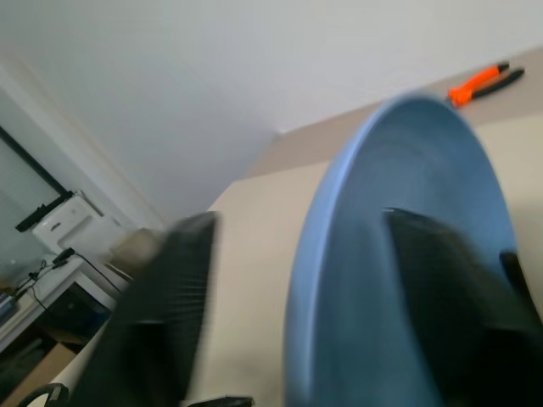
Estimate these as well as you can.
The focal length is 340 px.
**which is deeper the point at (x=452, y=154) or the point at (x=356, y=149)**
the point at (x=452, y=154)

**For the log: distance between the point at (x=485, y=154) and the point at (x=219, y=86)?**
75.5 cm

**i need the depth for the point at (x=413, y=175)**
15.2 cm

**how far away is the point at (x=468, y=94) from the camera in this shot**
45.3 cm

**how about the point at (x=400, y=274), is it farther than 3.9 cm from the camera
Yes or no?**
yes

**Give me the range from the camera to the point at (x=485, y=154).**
17.4 cm

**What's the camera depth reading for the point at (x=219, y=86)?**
84.0 cm

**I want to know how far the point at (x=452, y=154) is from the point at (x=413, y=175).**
3.3 cm

